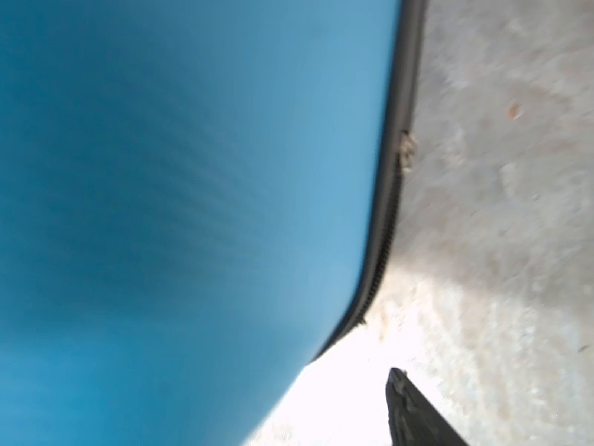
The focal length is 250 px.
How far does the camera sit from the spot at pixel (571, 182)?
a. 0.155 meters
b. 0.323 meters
a
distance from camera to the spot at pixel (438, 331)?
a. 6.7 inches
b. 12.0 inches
a
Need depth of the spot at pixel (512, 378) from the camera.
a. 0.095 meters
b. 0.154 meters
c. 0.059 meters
b
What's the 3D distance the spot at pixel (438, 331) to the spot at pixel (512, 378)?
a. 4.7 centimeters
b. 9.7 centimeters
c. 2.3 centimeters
a
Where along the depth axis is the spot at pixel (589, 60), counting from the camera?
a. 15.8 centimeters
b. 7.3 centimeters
a
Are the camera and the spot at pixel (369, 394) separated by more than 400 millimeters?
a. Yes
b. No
b
